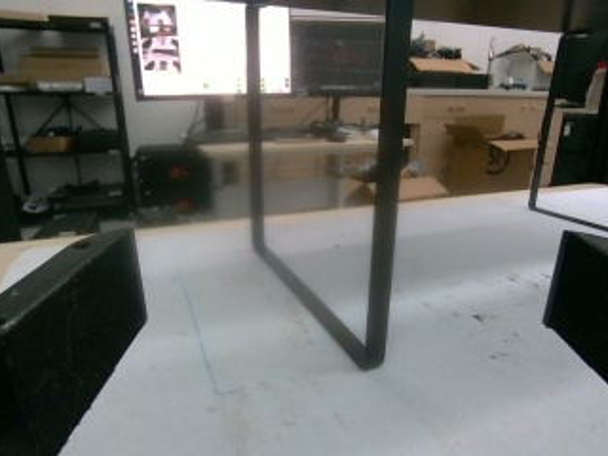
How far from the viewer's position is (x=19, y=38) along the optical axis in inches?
101.15

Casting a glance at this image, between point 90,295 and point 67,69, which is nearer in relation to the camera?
point 90,295

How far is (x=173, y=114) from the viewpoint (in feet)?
9.594

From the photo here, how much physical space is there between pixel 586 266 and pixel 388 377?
0.153m

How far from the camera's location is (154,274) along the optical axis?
329 millimetres

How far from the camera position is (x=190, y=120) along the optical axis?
2.973 meters

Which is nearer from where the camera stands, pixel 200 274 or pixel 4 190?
pixel 200 274

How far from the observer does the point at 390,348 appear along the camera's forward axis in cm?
23.4

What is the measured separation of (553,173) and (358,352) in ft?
5.838

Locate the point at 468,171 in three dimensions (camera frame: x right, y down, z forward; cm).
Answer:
(69.2, -23.6, 173.6)

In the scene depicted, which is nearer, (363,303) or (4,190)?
(363,303)

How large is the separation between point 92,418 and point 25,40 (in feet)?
10.439

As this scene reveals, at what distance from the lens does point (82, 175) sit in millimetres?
2892

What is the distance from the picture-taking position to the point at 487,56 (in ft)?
8.493

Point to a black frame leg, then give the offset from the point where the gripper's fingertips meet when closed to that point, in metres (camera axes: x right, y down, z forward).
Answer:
(379, 208), offset (0.025, -0.017, 0.074)

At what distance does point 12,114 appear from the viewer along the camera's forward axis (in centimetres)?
265.4

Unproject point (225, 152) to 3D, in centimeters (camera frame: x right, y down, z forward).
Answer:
(-25.0, -23.8, 130.7)

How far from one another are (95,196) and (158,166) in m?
1.008
